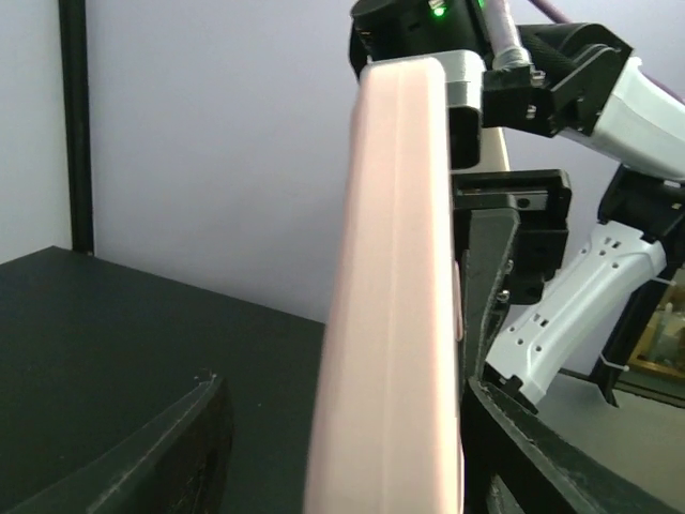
When point (442, 39) and point (358, 267) are compared by camera distance, the farther is point (442, 39).
When point (666, 55) and point (630, 112) are compared by camera distance, the farther is point (666, 55).
When point (556, 408) and point (498, 470) are compared by camera distance, the farther is point (556, 408).
In this image, the depth of point (79, 110) is roughly 76 cm.
Going straight from point (498, 470) to point (556, 408) covers 67 cm.
